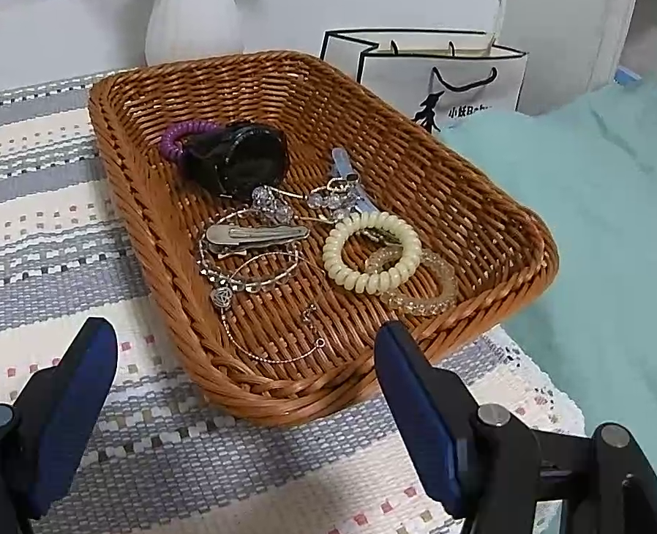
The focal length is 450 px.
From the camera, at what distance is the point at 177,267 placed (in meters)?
0.178

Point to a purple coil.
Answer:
(175,134)

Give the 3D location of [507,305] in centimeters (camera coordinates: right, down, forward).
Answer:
(7.9, 1.8, 18.6)

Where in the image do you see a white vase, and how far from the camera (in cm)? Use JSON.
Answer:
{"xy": [194, 15], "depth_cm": 33.3}

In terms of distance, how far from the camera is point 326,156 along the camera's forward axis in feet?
1.129

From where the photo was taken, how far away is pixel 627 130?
0.585 metres

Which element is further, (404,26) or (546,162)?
(404,26)

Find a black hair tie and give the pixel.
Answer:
[243,157]

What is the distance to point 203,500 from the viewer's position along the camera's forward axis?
0.559ft

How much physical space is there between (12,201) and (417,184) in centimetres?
29.5

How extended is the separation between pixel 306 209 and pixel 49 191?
198 millimetres

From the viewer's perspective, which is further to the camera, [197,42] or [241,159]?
[197,42]

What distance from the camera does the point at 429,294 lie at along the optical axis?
0.840ft

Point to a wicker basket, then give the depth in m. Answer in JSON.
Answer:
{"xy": [507, 249], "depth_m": 0.237}

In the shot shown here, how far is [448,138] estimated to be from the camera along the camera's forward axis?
0.354m

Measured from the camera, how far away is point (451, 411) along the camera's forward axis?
8.4cm

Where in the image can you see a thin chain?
[264, 358]

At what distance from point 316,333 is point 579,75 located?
0.689 metres

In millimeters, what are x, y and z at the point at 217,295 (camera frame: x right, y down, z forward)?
(-56, 15, 225)

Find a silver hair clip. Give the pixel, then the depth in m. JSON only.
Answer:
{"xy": [258, 236], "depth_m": 0.248}

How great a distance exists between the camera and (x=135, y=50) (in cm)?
42.2

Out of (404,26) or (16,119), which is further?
(404,26)

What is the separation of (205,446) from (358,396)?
8.5 centimetres
